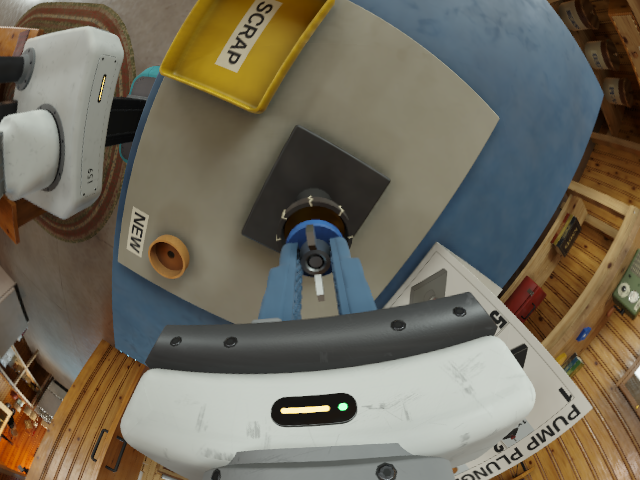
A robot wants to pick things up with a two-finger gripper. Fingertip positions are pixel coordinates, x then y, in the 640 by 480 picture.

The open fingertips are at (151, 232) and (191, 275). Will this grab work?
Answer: Yes

